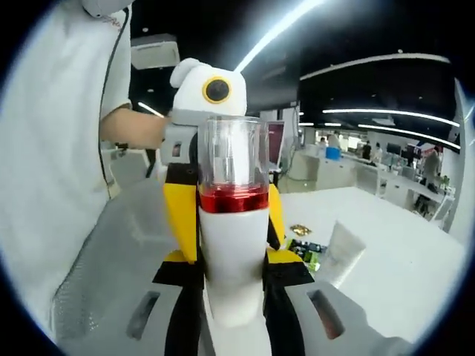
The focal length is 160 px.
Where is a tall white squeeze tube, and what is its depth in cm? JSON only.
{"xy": [233, 144], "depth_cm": 6.9}
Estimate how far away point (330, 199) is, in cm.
74.4
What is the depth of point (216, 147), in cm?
7.0
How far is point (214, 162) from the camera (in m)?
0.071
